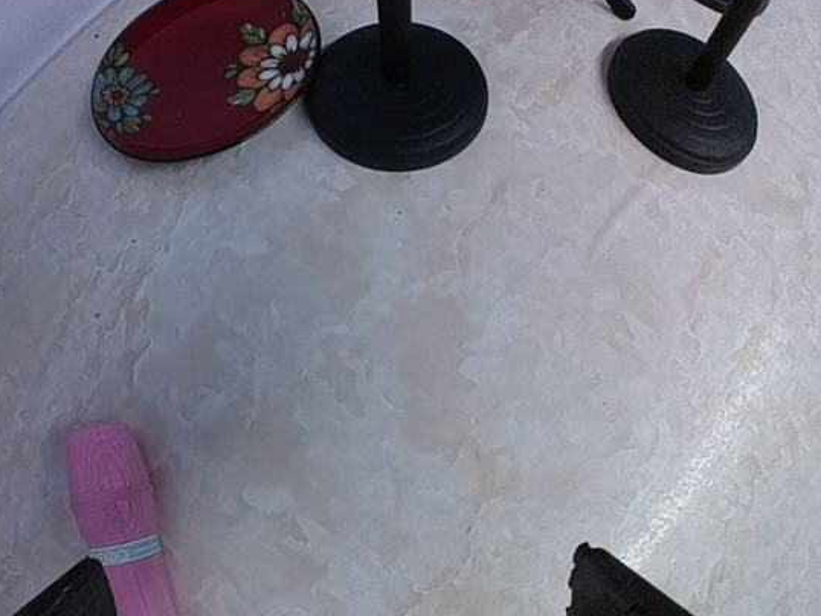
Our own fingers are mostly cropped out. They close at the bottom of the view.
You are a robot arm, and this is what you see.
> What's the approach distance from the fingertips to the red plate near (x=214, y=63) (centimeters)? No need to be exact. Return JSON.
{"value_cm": 31}
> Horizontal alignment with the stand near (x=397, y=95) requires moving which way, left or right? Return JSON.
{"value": "right"}
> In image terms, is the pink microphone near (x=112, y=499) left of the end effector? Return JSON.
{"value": true}
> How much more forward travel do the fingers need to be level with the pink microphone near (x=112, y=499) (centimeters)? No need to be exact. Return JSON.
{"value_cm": 11}
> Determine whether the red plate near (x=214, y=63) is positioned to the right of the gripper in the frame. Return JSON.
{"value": false}
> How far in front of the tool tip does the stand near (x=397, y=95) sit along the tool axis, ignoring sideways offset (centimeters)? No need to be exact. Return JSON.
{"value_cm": 26}
